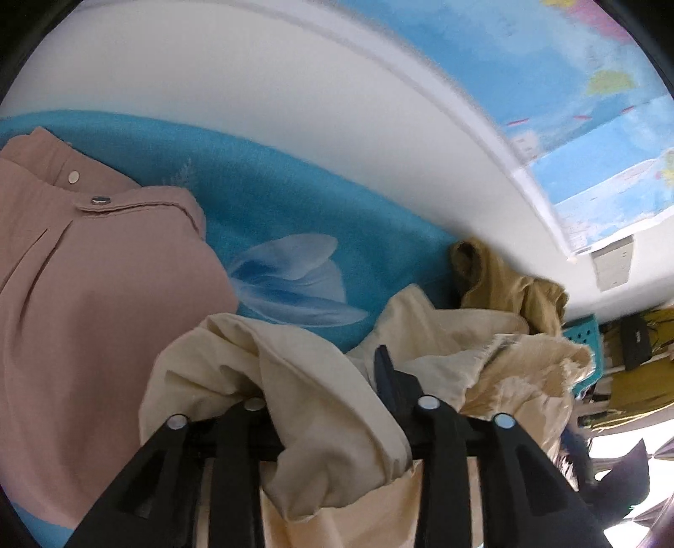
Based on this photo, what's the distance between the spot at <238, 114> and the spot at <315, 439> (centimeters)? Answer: Looks like 18.4 cm.
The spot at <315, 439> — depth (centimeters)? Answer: Around 6.3 cm.
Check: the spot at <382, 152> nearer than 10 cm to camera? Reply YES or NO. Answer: NO
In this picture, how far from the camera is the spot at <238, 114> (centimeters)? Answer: Its depth is about 13.6 cm.
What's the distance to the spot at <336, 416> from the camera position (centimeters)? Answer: Estimated at 6.7 cm.
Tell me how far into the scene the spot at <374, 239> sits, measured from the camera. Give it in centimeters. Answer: I'd estimate 22.6 cm.
